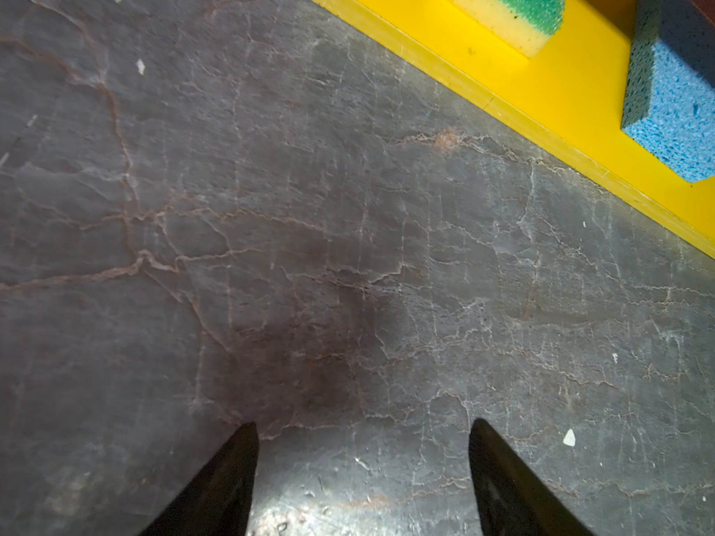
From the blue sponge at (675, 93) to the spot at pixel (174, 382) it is 33 centimeters.
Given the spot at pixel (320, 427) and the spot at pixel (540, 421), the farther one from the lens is the spot at pixel (540, 421).
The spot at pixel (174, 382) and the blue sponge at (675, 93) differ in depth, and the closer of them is the spot at pixel (174, 382).
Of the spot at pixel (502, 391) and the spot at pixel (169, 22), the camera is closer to the spot at pixel (169, 22).
